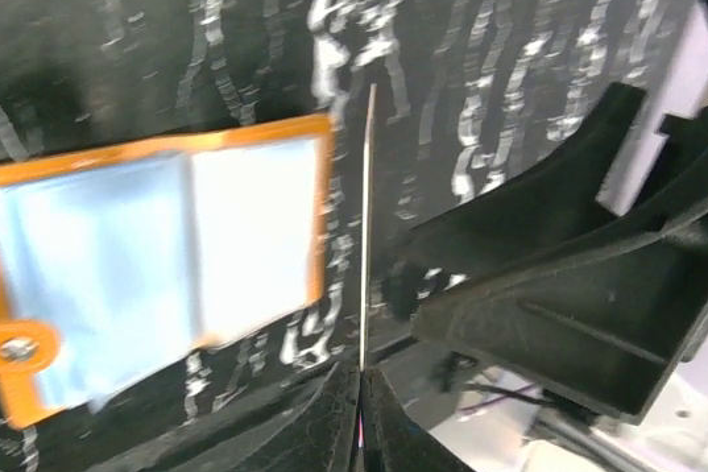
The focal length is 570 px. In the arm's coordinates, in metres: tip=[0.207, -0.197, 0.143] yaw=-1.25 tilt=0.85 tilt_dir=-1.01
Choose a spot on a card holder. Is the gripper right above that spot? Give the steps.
Card holder: at (137, 245)
Going straight down, the gripper lands at: (129, 216)
Gap right in the picture ≈ -0.001 m
Gap up in the picture ≈ -0.012 m
Picture right, in the arm's axes = (cos(yaw), sin(yaw)) = (cos(-1.25), sin(-1.25)) = (0.315, -0.949)
Picture up, in the arm's axes = (-sin(yaw), cos(yaw)) = (0.949, 0.315)
Move = gap right × picture right + gap up × picture up = -0.001 × (0.315, -0.949) + (-0.012) × (0.949, 0.315) = (-0.012, -0.003) m
New position = tip + move = (0.207, -0.197) + (-0.012, -0.003) = (0.195, -0.200) m
Length of the move = √((-0.012)² + (-0.003)²) = 0.012 m
Lined up (within 0.02 m)? 0.012 < 0.02, so yes
